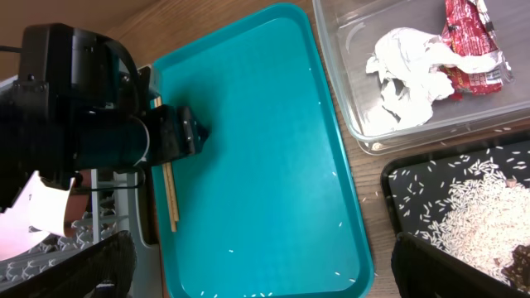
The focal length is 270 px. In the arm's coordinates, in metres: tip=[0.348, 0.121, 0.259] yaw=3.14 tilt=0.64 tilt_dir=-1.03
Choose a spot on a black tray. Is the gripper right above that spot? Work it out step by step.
Black tray: pixel (514, 141)
Spot straight below the gripper: (338, 196)
Error right in the image ≈ 0.180 m
Error up in the image ≈ 0.061 m
Image right, in the arm's axes = (cos(yaw), sin(yaw)) = (cos(3.14), sin(3.14)) = (-1.000, 0.002)
Image up, in the arm's axes = (-sin(yaw), cos(yaw)) = (-0.002, -1.000)
Move = error right * image right + error up * image up = 0.180 * (-1.000, 0.002) + 0.061 * (-0.002, -1.000) = (-0.180, -0.061) m
Goal = tip + move = (0.348, 0.121) + (-0.180, -0.061) = (0.168, 0.060) m
Distance to move = sqrt((-0.180)^2 + (-0.061)^2) = 0.190 m
Lined up (within 0.02 m)? 0.190 >= 0.02, so no
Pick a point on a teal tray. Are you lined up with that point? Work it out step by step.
Teal tray: pixel (267, 239)
Spot straight below the gripper: (338, 196)
Error right in the image ≈ -0.096 m
Error up in the image ≈ -0.062 m
Image right, in the arm's axes = (cos(yaw), sin(yaw)) = (cos(3.14), sin(3.14)) = (-1.000, 0.002)
Image up, in the arm's axes = (-sin(yaw), cos(yaw)) = (-0.002, -1.000)
Move = error right * image right + error up * image up = -0.096 * (-1.000, 0.002) + (-0.062) * (-0.002, -1.000) = (0.096, 0.062) m
Goal = tip + move = (0.348, 0.121) + (0.096, 0.062) = (0.444, 0.183) m
Distance to move = sqrt(0.096^2 + 0.062^2) = 0.114 m
Lined up (within 0.02 m)? 0.114 >= 0.02, so no
